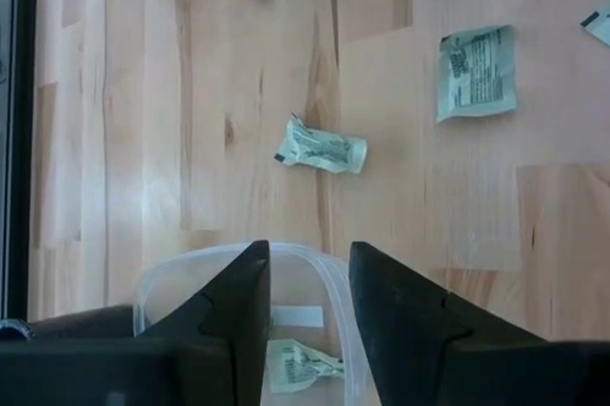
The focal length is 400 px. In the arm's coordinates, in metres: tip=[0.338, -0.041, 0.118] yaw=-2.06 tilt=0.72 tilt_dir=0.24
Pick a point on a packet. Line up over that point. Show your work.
Packet: pixel (476, 86)
Spot straight below the gripper: (406, 257)
Gap right in the picture ≈ 0.041 m
Gap up in the picture ≈ 0.081 m
Picture right, in the arm's axes = (cos(yaw), sin(yaw)) = (cos(-2.06), sin(-2.06)) = (-0.470, -0.883)
Picture up, in the arm's axes = (-sin(yaw), cos(yaw)) = (0.883, -0.470)
Move = gap right × picture right + gap up × picture up = 0.041 × (-0.470, -0.883) + 0.081 × (0.883, -0.470) = (0.052, -0.074) m
Goal = tip + move = (0.338, -0.041) + (0.052, -0.074) = (0.390, -0.115) m
Length of the move = √(0.052² + (-0.074)²) = 0.090 m
Already lined up (within 0.02 m)? 0.090 ≥ 0.02, so no
